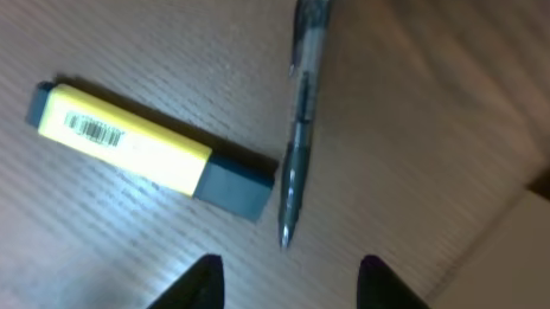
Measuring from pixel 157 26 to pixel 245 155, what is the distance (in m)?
0.074

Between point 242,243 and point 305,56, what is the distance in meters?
0.103

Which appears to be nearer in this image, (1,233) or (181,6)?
(181,6)

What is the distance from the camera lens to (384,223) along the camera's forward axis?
205 millimetres

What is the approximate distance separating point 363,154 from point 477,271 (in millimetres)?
88

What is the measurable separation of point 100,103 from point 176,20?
0.051 m

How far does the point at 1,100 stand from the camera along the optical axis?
0.186 meters

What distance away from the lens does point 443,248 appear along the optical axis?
210 millimetres

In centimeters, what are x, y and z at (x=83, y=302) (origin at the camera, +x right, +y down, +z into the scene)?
(-10.6, 8.2, 21.9)

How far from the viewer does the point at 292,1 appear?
0.569 feet

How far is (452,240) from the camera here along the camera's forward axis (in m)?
0.209

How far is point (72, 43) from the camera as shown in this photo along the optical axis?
0.179m

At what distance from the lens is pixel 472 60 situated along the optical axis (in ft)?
0.593

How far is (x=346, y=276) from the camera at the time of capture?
0.215 meters

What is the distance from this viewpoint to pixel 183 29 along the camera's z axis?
0.177 metres

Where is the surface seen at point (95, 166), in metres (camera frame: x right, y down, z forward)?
(-0.090, 0.006, 0.196)

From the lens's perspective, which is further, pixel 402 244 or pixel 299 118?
pixel 402 244

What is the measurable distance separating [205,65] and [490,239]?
0.175 m

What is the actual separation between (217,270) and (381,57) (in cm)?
13.3

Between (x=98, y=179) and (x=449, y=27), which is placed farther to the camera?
(x=98, y=179)

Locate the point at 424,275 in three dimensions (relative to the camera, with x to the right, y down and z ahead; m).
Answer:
(0.084, 0.068, 0.215)
